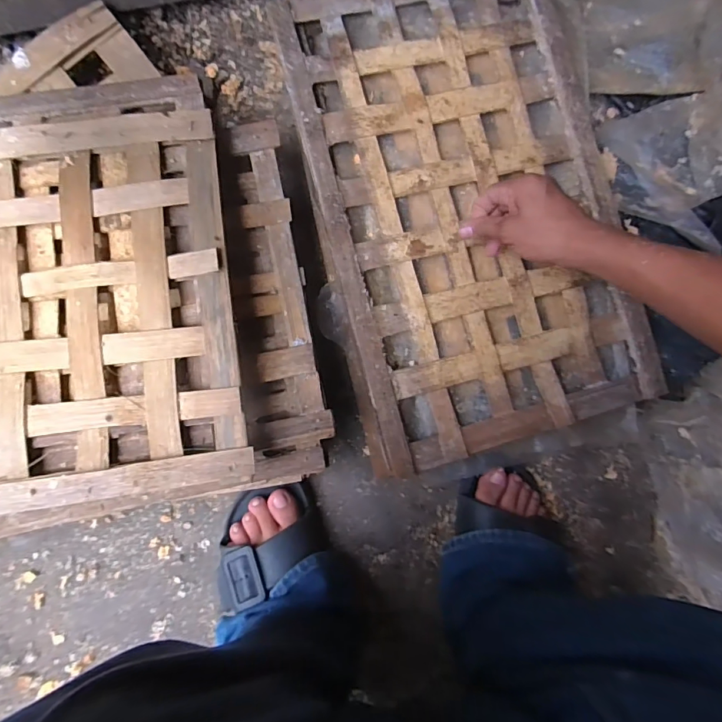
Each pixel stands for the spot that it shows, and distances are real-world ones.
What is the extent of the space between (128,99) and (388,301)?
1.106 ft

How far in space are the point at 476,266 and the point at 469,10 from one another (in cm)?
31.3

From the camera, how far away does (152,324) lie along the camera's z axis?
41.3cm

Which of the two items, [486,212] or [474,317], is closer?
[486,212]

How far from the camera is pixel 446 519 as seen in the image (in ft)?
1.82

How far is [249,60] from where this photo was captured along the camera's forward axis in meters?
0.52

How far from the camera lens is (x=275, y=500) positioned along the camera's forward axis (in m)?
0.50

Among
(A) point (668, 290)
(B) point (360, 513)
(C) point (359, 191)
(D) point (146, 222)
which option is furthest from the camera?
(B) point (360, 513)

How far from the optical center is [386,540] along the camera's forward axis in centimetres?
54.7

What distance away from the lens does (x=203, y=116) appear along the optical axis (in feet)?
1.31

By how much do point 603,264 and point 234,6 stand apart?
0.54 metres

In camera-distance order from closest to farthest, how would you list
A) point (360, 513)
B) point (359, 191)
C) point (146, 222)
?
1. point (146, 222)
2. point (359, 191)
3. point (360, 513)

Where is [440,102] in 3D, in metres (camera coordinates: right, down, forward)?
(0.093, -0.304, 0.485)

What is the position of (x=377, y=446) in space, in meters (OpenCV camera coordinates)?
(0.018, 0.092, 0.500)

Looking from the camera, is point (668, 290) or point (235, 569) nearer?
point (668, 290)

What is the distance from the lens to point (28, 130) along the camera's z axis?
1.283 ft

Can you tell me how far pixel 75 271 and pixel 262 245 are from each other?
0.585 ft

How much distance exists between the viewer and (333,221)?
0.46 metres

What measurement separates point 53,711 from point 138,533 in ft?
1.29

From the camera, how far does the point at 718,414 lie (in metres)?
0.52

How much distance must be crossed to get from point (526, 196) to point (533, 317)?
0.16 m

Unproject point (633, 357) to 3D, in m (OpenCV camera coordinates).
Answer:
(0.316, -0.007, 0.515)

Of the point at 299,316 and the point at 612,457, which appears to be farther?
the point at 612,457
